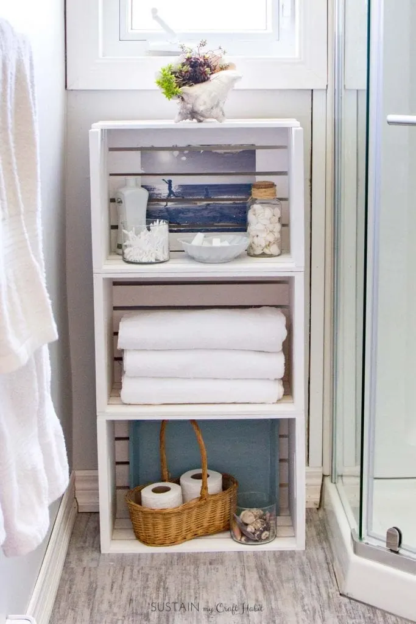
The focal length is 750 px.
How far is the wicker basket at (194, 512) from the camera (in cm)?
196.4
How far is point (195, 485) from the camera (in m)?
2.023
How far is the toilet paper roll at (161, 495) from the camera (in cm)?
194.8
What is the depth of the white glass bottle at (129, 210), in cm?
194.2
